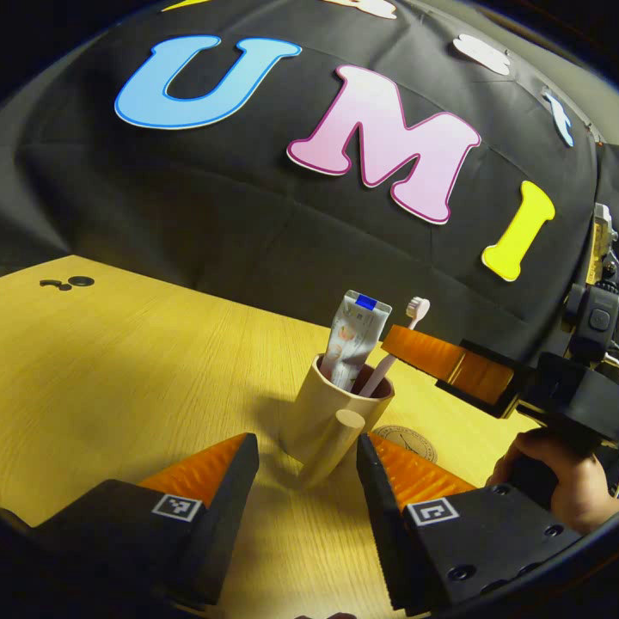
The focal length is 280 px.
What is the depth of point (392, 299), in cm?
58.1
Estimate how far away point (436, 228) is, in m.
0.492
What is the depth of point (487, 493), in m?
0.061
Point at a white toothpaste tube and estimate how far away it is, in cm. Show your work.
Pixel: (362, 315)
Edge pixels: (330, 331), (371, 350)
Apparent size = sqrt((371 - 330)^2 + (350 - 331)^2) = 45 px
Real size: about 3.7 cm
Depth = focal length * real size / apparent size = 280 * 3.7 / 45 = 23.0 cm
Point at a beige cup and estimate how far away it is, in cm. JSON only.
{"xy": [320, 398], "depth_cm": 19.4}
